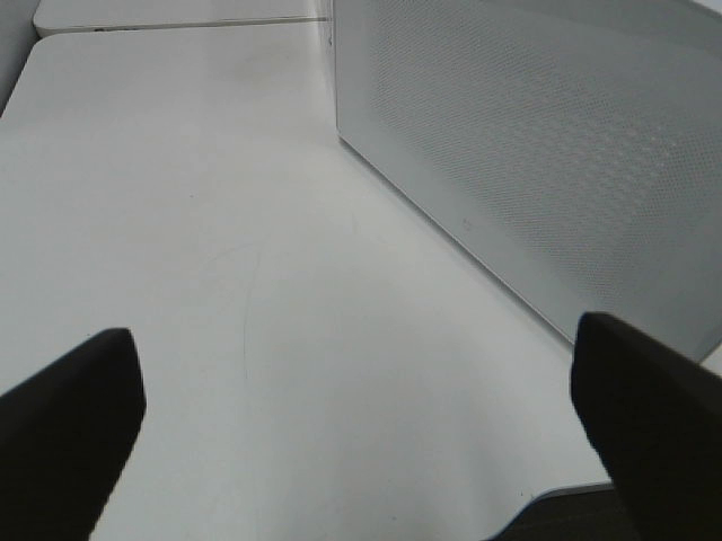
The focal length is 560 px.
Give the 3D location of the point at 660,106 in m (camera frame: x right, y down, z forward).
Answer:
(0.139, -0.064, 0.259)

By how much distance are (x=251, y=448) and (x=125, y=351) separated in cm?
25.2

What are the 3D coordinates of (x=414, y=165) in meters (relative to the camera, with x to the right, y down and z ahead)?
(0.045, -0.066, 0.452)

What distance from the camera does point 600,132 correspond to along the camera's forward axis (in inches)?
11.50

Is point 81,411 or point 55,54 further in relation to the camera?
point 55,54

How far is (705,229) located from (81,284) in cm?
41.1

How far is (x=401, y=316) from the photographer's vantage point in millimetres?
408

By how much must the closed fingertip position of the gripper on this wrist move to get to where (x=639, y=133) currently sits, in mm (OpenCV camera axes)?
(137, -87, 154)

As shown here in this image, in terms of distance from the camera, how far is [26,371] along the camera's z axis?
1.238 ft

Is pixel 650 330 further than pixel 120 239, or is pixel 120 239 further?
pixel 120 239

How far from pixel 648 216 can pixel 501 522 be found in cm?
18.6

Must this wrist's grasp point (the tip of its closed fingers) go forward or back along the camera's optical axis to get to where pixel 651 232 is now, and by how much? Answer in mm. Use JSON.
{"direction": "forward", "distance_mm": 172}

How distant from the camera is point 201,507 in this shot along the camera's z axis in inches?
12.63

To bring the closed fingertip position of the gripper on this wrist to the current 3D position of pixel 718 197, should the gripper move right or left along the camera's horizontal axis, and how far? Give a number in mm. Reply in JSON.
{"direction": "right", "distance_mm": 163}

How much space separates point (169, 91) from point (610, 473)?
59.1 cm

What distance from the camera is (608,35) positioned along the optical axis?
266 millimetres

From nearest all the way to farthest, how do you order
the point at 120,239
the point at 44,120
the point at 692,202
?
the point at 692,202, the point at 120,239, the point at 44,120

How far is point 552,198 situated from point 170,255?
0.291 meters

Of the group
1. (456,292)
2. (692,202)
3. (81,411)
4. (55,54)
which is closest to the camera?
(81,411)

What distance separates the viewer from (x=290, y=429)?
351 millimetres

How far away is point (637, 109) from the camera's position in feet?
0.884

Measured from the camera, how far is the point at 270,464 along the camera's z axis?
33.6 cm

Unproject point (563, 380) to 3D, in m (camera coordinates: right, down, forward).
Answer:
(0.137, 0.090, 0.374)

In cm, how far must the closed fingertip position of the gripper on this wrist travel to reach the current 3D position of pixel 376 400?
25.3

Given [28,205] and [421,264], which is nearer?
[421,264]

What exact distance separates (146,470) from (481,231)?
275mm

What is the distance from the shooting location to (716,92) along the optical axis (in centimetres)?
23.6
